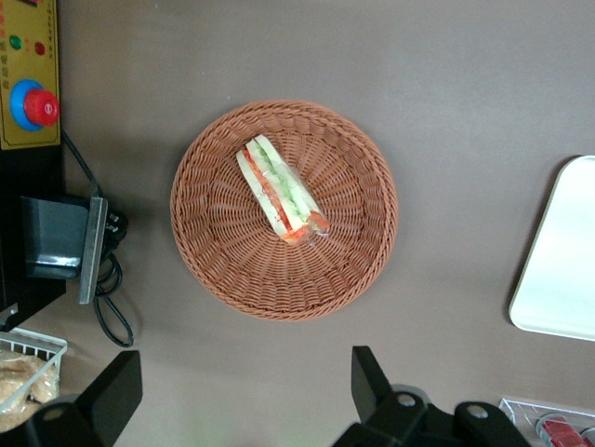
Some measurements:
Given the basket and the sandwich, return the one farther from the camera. basket
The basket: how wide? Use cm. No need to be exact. 29
